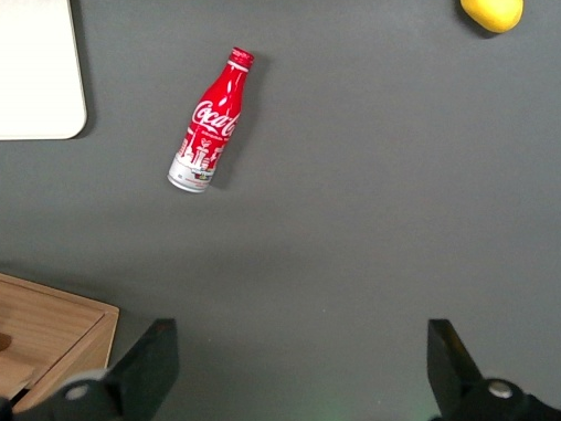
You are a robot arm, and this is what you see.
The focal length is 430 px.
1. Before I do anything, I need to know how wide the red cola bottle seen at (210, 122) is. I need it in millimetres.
54 millimetres
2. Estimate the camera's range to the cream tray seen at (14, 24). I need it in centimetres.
53.3 centimetres
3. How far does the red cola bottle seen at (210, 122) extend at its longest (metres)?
0.196 metres
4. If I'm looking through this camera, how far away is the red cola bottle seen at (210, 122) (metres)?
0.529 metres
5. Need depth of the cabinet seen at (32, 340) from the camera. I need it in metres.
0.521 metres
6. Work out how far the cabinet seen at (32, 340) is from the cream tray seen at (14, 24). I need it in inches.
15.6 inches
